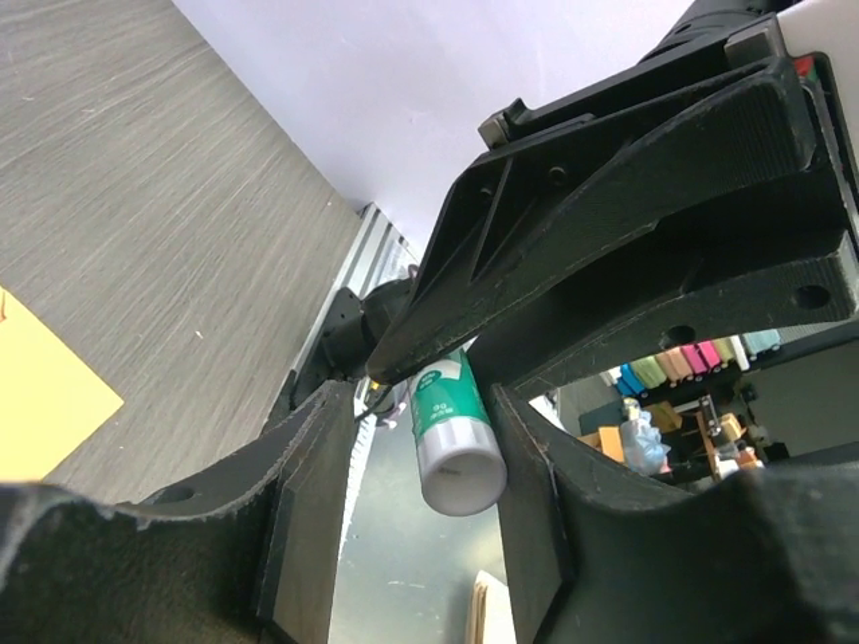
Seen from the camera, the glue stick at <461, 463> lies at a depth of 0.112 meters.
The real-world width of the glue stick at <461, 463> is close to 0.017 meters.
